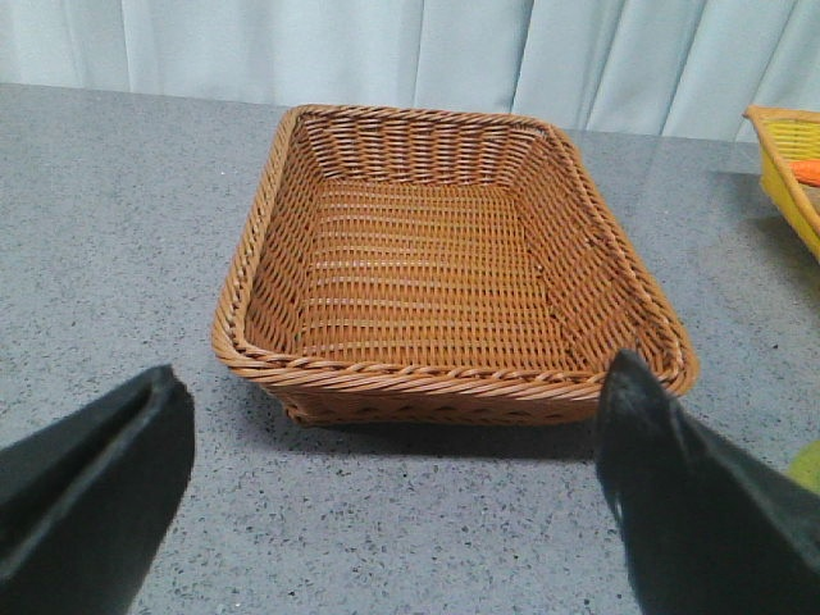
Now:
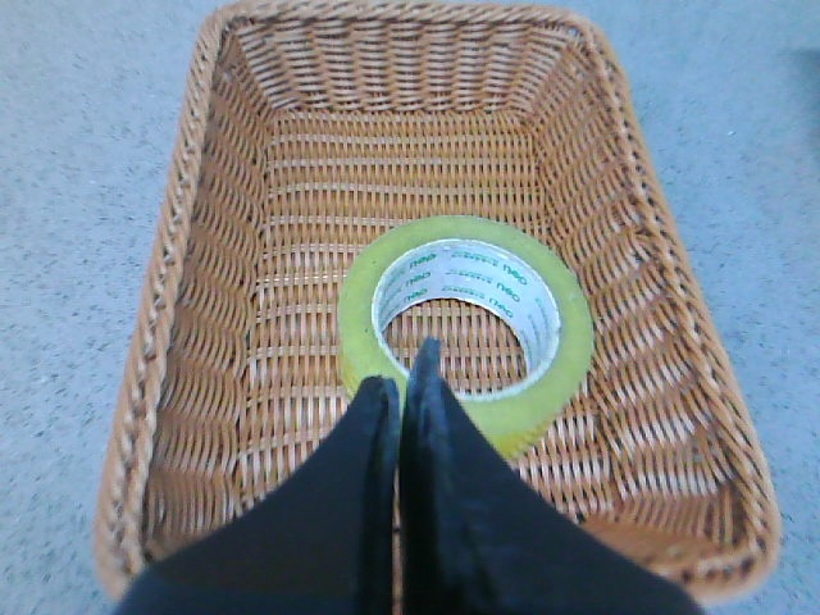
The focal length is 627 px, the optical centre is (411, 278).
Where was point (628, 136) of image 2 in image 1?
[580, 177]
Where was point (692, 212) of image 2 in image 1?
[639, 253]
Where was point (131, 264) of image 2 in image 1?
[216, 256]
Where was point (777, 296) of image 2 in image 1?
[708, 303]
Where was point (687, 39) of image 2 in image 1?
[631, 163]
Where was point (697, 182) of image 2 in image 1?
[642, 238]
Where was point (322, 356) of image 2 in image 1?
[358, 305]
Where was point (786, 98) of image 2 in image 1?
[709, 197]
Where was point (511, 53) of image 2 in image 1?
[497, 146]
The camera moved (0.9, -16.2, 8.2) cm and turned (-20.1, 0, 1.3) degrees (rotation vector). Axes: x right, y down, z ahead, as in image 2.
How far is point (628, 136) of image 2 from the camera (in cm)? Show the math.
Same point in image 1: (580, 177)
Lens distortion: small
Corrected for the turn = (580, 177) rotated by (20.1, 0, -1.3) degrees = (597, -78)
Disparity in y = -78 - 136 = -214 px
Pixels from centre = -78 - 278 = -356 px
Depth = (focal length * move down - pixels from centre * move ahead) / disparity = (627 * (-16.2) - (-356) * 8.2) / (-214) = (-10157.4 - (-2919.2)) / (-214) = -7238.2 / (-214) = 33.8 cm
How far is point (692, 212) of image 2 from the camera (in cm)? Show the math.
Same point in image 1: (639, 253)
Lens distortion: small
Corrected for the turn = (639, 253) rotated by (20.1, 0, -1.3) degrees = (654, 14)
Disparity in y = 14 - 212 = -198 px
Pixels from centre = 14 - 278 = -264 px
Depth = (focal length * move down - pixels from centre * move ahead) / disparity = (627 * (-16.2) - (-264) * 8.2) / (-198) = (-10157.4 - (-2164.8)) / (-198) = -7992.6 / (-198) = 40.4 cm
